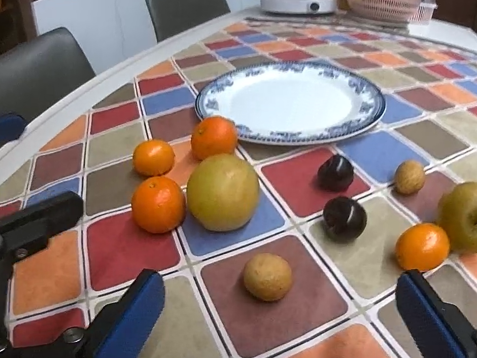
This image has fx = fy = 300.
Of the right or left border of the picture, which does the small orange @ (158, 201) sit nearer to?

Left

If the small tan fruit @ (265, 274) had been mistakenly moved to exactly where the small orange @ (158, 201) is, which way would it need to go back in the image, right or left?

Right

